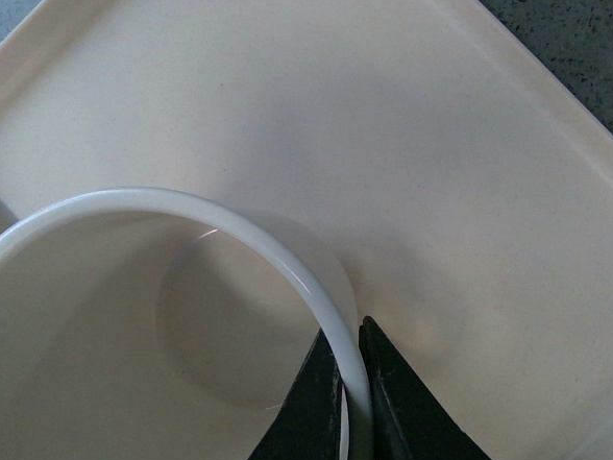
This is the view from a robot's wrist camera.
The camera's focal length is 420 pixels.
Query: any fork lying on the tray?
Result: No, no fork in view.
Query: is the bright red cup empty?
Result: The cup is white, not red, and looks empty.
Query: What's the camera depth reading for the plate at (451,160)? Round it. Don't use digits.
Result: Eighteen centimetres.
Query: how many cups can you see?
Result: There is one cup.
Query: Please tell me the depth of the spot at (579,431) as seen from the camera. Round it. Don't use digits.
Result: Seventeen centimetres.
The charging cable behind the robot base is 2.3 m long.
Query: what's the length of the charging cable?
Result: The charging cable is 2.3 m long.
